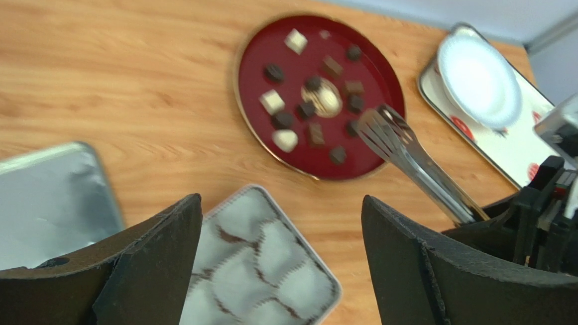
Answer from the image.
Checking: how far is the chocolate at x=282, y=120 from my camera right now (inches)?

~19.1 in

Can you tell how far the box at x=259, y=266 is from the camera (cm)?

~39.5 cm

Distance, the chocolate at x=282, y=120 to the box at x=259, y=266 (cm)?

~21.2 cm

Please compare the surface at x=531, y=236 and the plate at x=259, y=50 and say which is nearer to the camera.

the surface at x=531, y=236

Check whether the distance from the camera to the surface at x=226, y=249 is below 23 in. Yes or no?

yes

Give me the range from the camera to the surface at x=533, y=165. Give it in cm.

~66.8 cm

